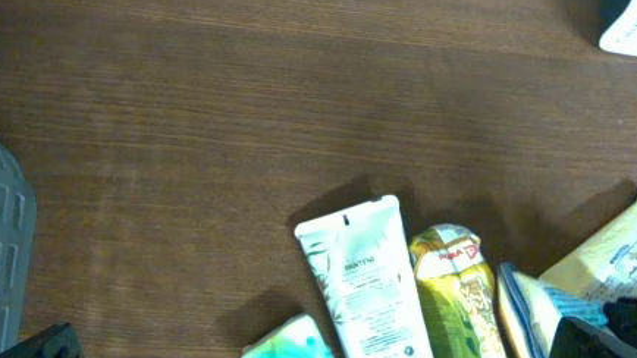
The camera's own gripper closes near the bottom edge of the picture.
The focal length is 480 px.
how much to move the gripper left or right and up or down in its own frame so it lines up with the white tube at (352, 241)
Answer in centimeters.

Shift 2.3 cm right and 11.6 cm down.

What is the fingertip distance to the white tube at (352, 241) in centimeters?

24.3 cm from the fingertips.

